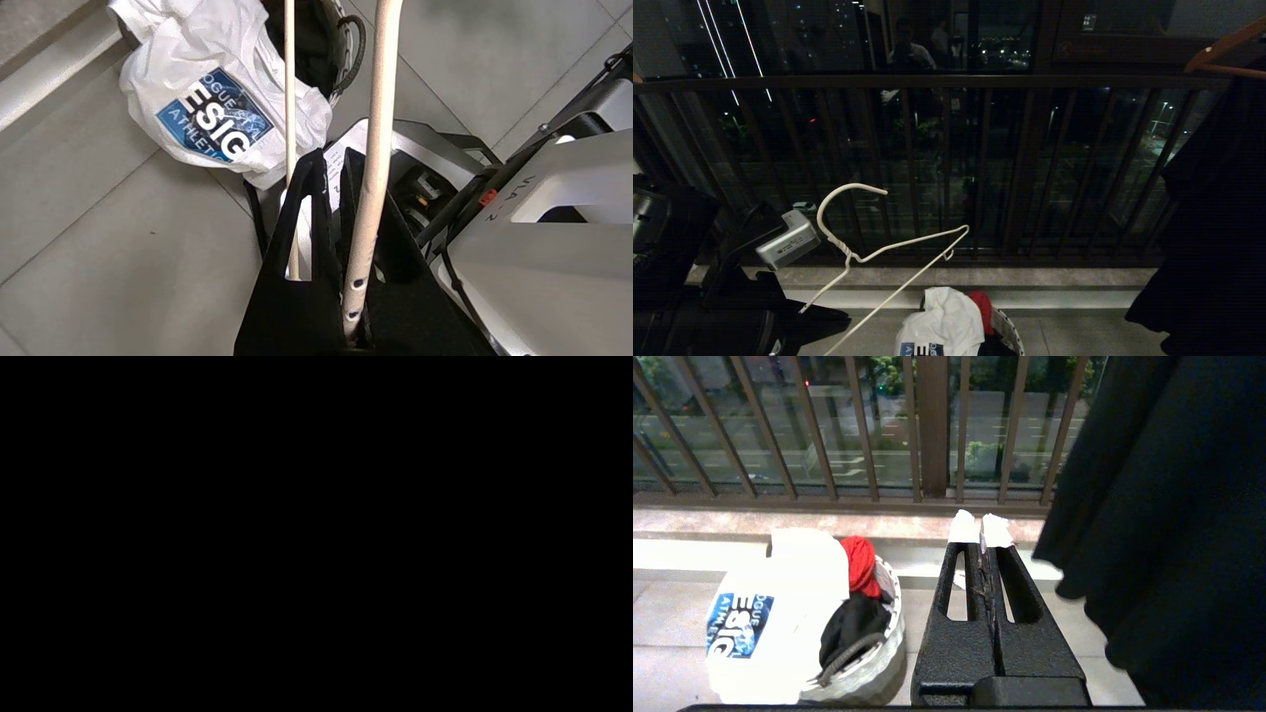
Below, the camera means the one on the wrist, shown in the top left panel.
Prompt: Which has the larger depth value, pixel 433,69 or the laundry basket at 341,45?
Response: pixel 433,69

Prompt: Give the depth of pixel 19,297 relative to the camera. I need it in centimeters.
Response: ~91.5 cm

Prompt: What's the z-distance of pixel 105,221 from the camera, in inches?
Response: ~38.0 in

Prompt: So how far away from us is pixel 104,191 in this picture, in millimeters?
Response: ~968 mm

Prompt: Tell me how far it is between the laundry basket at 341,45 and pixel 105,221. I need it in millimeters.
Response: ~701 mm

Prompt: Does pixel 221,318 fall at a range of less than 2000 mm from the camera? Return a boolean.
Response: true

